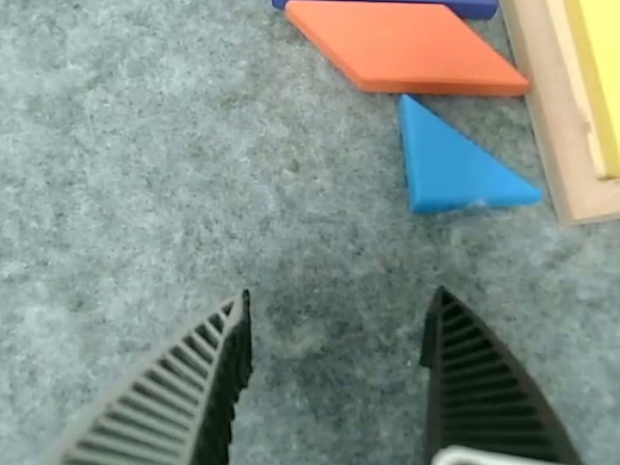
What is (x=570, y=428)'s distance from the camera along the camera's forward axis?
0.140 meters

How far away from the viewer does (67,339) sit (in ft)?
0.484

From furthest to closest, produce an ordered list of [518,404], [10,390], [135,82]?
1. [135,82]
2. [10,390]
3. [518,404]

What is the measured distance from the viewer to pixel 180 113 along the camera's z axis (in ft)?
0.534

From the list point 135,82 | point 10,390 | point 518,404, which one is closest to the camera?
point 518,404

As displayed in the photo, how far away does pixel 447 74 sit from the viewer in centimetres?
15.5

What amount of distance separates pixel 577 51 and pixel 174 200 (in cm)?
12.4

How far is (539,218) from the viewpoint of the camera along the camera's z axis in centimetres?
15.3

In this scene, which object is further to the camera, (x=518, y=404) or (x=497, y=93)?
(x=497, y=93)

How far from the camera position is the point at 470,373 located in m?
0.100

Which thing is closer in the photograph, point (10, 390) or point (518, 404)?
point (518, 404)

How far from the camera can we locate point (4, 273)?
0.152 metres

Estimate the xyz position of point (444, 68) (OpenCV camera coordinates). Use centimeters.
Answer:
(3.8, -4.7, 15.6)

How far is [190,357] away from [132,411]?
1.7 cm

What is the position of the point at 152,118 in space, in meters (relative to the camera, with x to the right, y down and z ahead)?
(-0.047, -0.034, 0.163)

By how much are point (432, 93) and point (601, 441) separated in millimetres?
106

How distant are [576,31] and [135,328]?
0.498ft

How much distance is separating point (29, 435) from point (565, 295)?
149 millimetres

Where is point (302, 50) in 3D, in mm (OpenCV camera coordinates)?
(-2, -56, 167)

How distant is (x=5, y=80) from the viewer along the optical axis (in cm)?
16.7

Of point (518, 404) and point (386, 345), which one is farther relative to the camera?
point (386, 345)

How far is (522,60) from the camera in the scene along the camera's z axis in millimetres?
160

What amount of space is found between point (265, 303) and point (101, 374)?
0.048 meters
